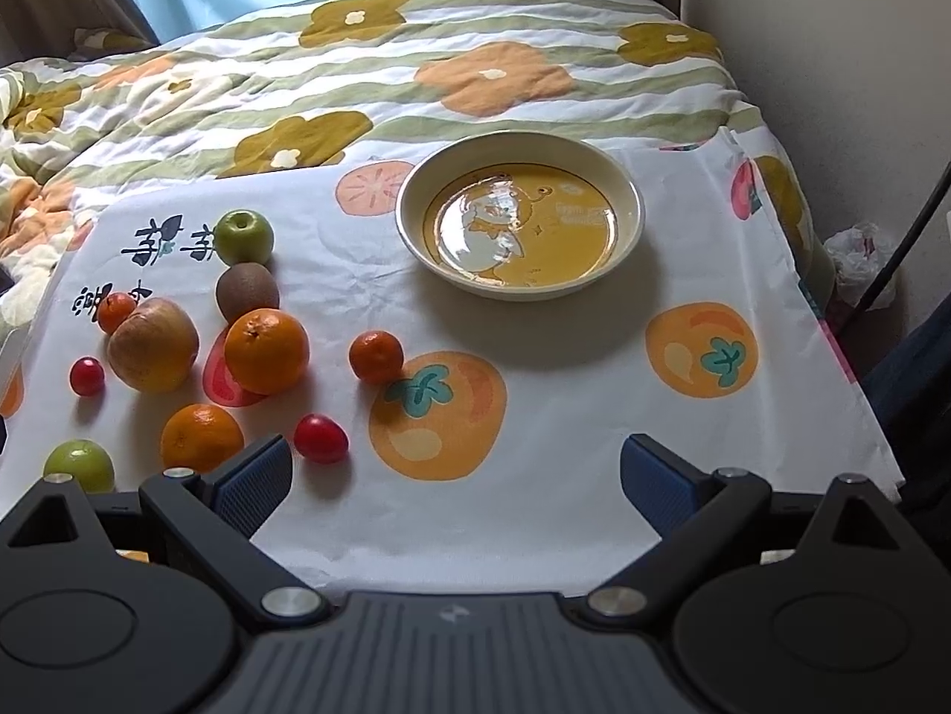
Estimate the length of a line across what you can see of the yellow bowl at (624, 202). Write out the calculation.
Physical span ~ 20.0 cm
Edge pixels: (395, 215), (644, 215)
Apparent span = 644 - 395 = 249 px
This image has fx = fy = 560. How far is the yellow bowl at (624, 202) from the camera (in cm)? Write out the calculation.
Distance = focal length * physical span / apparent span = 560 * 20.0 / 249 = 45.0 cm
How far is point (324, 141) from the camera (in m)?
0.892
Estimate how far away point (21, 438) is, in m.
0.369
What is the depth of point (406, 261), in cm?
45.4
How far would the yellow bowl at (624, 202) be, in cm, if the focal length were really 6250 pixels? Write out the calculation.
Distance = focal length * physical span / apparent span = 6250 * 20.0 / 249 = 502.0 cm
